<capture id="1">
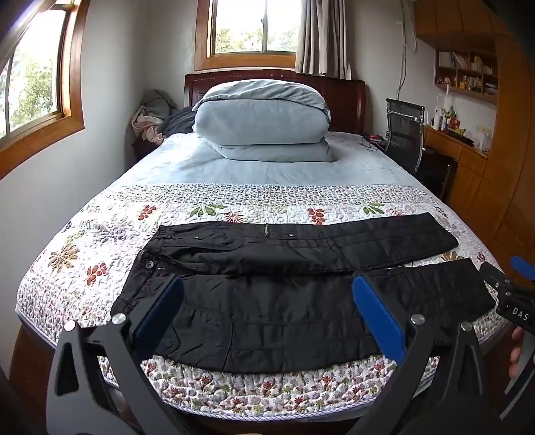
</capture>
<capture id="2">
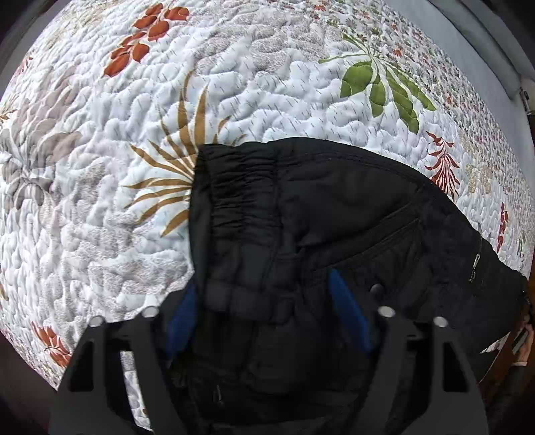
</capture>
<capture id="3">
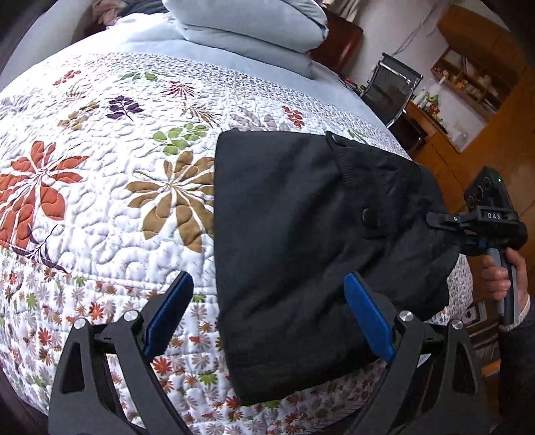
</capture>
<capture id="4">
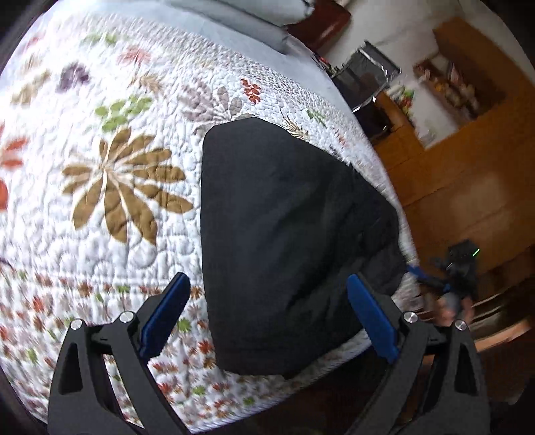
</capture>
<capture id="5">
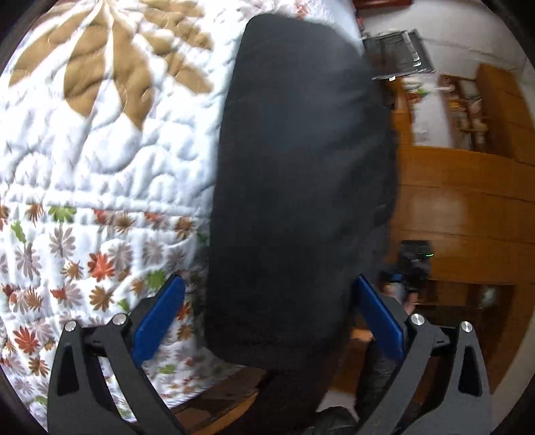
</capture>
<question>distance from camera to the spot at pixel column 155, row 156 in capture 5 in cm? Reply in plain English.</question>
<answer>In camera coordinates, the spot at pixel column 155, row 156 in capture 5 has a depth of 7.8 cm.</answer>
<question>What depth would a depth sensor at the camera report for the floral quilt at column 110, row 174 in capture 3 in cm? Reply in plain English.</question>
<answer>The camera is separated from the floral quilt at column 110, row 174 in capture 3 by 17.0 cm.</answer>
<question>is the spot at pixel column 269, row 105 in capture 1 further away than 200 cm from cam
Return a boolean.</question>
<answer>False</answer>
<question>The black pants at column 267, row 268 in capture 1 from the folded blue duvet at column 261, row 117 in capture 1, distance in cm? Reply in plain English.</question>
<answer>The real-world distance between the black pants at column 267, row 268 in capture 1 and the folded blue duvet at column 261, row 117 in capture 1 is approximately 74.3 cm.</answer>
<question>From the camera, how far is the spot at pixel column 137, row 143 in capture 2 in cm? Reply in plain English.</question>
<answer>The depth of the spot at pixel column 137, row 143 in capture 2 is 5.5 cm.</answer>
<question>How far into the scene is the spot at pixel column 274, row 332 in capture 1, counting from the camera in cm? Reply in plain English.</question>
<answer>Relative to the camera, the spot at pixel column 274, row 332 in capture 1 sits at a depth of 30.8 cm.</answer>
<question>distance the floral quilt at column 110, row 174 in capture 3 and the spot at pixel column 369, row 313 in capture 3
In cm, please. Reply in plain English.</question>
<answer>Going straight from the floral quilt at column 110, row 174 in capture 3 to the spot at pixel column 369, row 313 in capture 3 covers 25.5 cm.</answer>
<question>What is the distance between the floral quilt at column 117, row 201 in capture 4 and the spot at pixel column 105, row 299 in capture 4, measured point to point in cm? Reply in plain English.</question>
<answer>Measured in 3D, the distance from the floral quilt at column 117, row 201 in capture 4 to the spot at pixel column 105, row 299 in capture 4 is 8.9 cm.</answer>
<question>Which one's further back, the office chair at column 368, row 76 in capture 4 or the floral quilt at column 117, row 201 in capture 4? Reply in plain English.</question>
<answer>From the camera's viewpoint, the farther of the office chair at column 368, row 76 in capture 4 and the floral quilt at column 117, row 201 in capture 4 is the office chair.</answer>
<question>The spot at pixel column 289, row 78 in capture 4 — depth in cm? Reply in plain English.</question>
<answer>The distance from the camera to the spot at pixel column 289, row 78 in capture 4 is 59.7 cm.</answer>
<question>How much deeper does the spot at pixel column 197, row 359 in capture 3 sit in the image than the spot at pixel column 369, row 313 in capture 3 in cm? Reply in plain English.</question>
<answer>The spot at pixel column 197, row 359 in capture 3 is farther from the camera than the spot at pixel column 369, row 313 in capture 3 by 3.8 cm.</answer>
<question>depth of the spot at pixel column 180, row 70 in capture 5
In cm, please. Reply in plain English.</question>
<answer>Measured from the camera, the spot at pixel column 180, row 70 in capture 5 is 7.9 cm away.</answer>
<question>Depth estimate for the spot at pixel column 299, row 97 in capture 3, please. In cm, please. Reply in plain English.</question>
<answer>The camera sees the spot at pixel column 299, row 97 in capture 3 at a depth of 56.8 cm.</answer>
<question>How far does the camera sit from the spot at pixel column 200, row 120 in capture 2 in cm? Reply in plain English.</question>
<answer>Relative to the camera, the spot at pixel column 200, row 120 in capture 2 sits at a depth of 5.8 cm.</answer>
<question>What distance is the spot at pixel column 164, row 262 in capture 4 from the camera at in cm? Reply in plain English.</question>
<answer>The spot at pixel column 164, row 262 in capture 4 has a depth from the camera of 16.4 cm.</answer>
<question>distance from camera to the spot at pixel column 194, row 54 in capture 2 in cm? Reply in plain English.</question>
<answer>The spot at pixel column 194, row 54 in capture 2 appears at a camera distance of 5.4 cm.</answer>
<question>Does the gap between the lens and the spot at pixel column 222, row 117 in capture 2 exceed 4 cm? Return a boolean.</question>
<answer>True</answer>
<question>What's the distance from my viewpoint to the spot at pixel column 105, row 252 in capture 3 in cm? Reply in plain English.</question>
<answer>Looking through the camera, the spot at pixel column 105, row 252 in capture 3 is about 12.8 cm away.</answer>
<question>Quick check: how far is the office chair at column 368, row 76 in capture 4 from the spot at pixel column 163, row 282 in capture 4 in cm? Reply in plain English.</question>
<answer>A string stretched from the office chair at column 368, row 76 in capture 4 to the spot at pixel column 163, row 282 in capture 4 would measure 150.2 cm.</answer>
